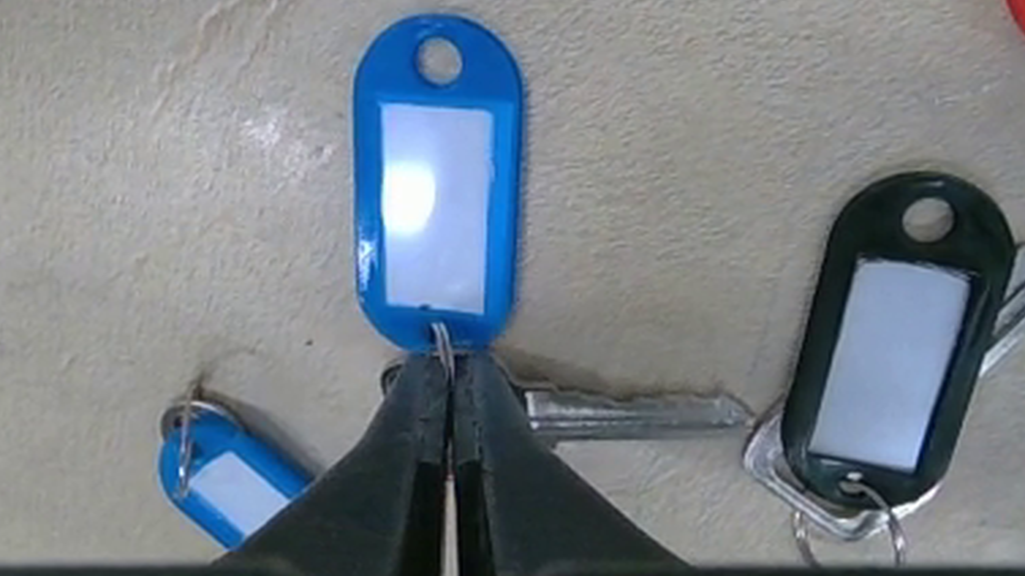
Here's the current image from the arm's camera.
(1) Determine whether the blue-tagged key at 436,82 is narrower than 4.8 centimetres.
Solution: yes
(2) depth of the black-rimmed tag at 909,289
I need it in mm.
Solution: 135 millimetres
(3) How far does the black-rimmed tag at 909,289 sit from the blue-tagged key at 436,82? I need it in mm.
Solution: 66 millimetres
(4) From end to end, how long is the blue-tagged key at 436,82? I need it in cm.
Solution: 4.3 centimetres
